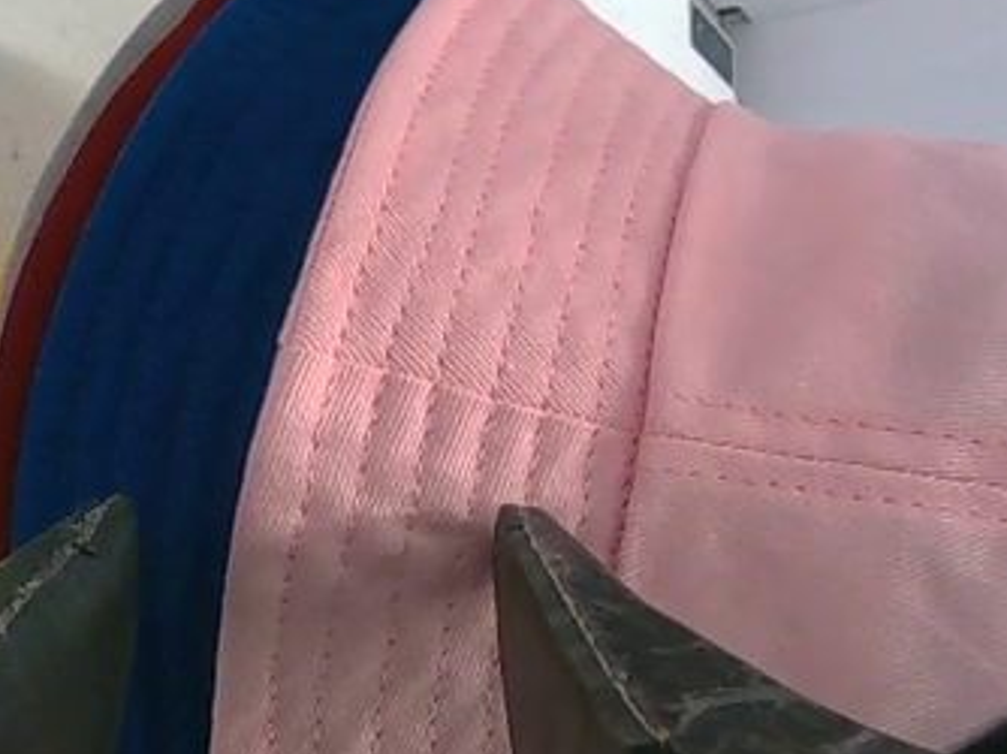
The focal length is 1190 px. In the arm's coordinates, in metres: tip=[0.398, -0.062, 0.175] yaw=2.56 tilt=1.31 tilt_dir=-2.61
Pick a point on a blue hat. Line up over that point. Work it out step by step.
Blue hat: pixel (155, 363)
Spot straight below the gripper: (314, 531)
Error right in the image ~ -0.005 m
Error up in the image ~ 0.023 m
Image right, in the arm's axes = (cos(yaw), sin(yaw)) = (cos(2.56), sin(2.56)) = (-0.836, 0.549)
Image up, in the arm's axes = (-sin(yaw), cos(yaw)) = (-0.549, -0.836)
Move = error right * image right + error up * image up = -0.005 * (-0.836, 0.549) + 0.023 * (-0.549, -0.836) = (-0.008, -0.022) m
Goal = tip + move = (0.398, -0.062) + (-0.008, -0.022) = (0.390, -0.084) m
Distance to move = sqrt((-0.008)**2 + (-0.022)**2) = 0.023 m
Lined up before the move (within 0.02 m)? 0.023 >= 0.02, so no
